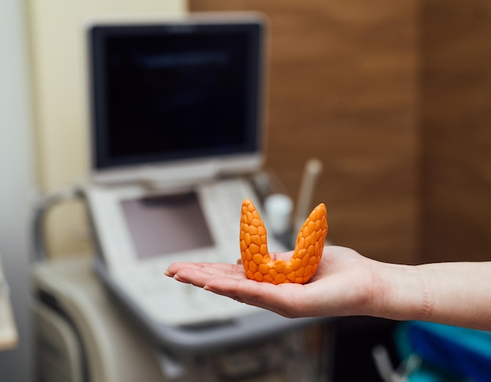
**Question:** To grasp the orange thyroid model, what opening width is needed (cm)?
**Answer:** 6.8 cm

